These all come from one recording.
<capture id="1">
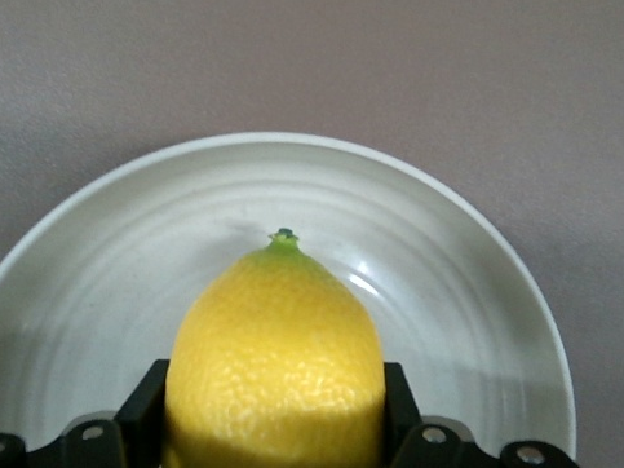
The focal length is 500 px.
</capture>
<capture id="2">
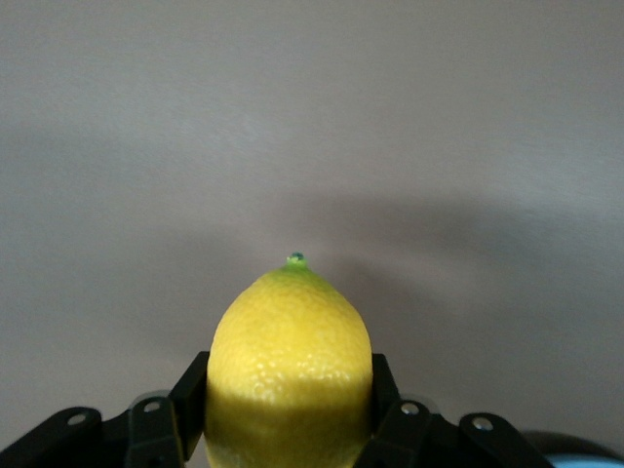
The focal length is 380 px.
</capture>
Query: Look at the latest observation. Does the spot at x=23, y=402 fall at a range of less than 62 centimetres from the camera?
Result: Yes.
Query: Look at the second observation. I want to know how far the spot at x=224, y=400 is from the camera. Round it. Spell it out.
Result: Twelve centimetres.
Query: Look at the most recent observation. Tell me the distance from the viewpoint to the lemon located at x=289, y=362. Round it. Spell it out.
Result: Twelve centimetres.
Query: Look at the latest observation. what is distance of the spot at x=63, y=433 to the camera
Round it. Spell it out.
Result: Ten centimetres.
